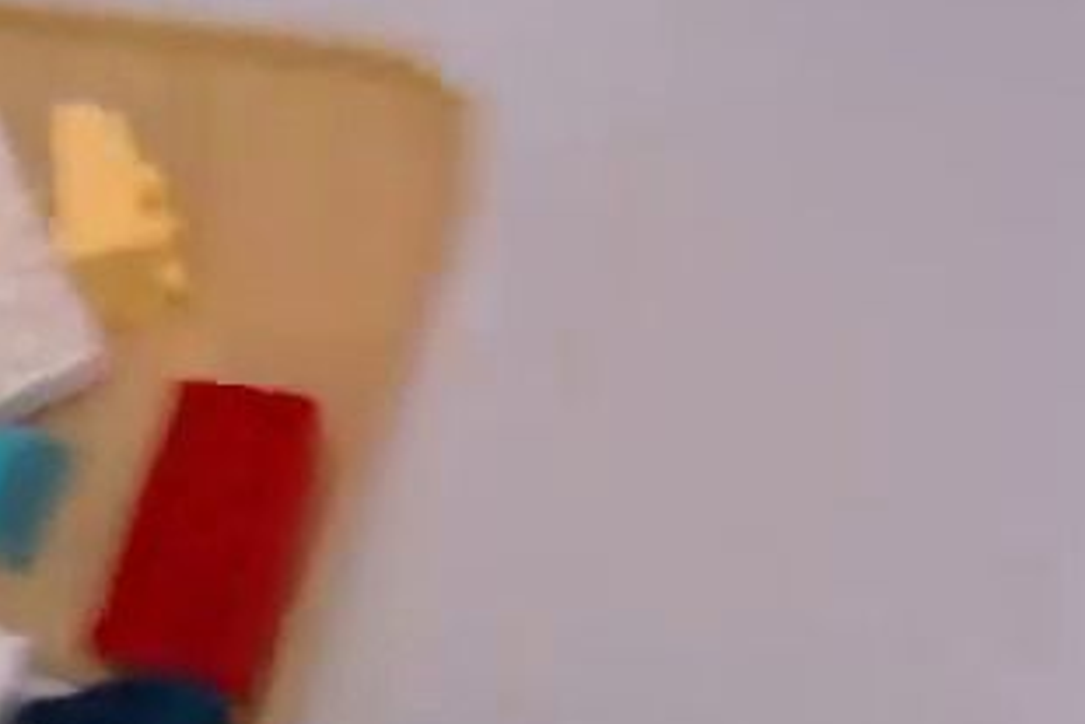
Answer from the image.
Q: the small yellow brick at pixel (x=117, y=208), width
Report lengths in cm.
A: 2.8 cm
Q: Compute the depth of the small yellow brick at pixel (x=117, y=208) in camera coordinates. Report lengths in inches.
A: Maybe 12.3 in.
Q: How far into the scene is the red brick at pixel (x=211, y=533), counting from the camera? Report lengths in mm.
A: The red brick at pixel (x=211, y=533) sits about 278 mm away.
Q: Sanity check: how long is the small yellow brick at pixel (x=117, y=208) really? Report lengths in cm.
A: Roughly 4.9 cm.
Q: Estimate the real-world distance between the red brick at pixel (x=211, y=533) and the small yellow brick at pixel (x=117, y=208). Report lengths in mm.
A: Roughly 85 mm.
